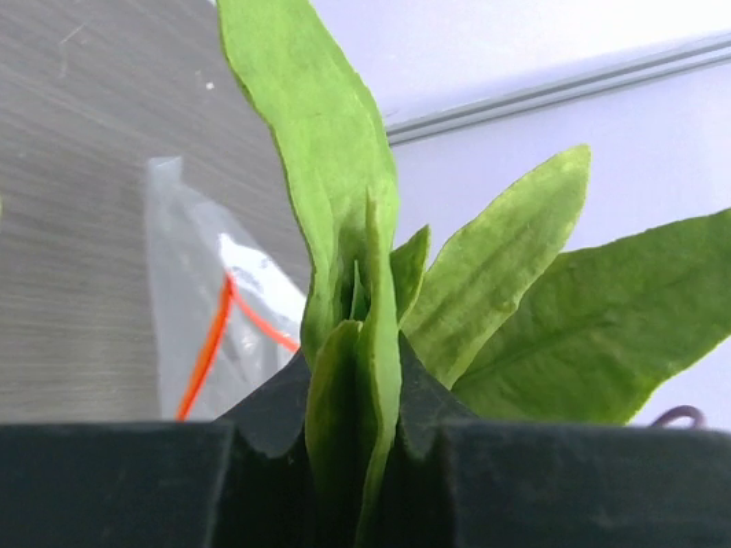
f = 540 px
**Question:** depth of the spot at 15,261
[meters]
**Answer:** Approximately 0.370 m.

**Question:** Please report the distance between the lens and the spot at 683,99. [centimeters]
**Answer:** Approximately 77.5 cm.

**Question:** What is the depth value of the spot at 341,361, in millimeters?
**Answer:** Approximately 83 mm.

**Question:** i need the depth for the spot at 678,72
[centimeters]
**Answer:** Approximately 78.4 cm.

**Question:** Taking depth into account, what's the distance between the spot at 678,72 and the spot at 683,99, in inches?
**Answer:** Approximately 1.7 in.

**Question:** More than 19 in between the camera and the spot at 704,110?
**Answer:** Yes.

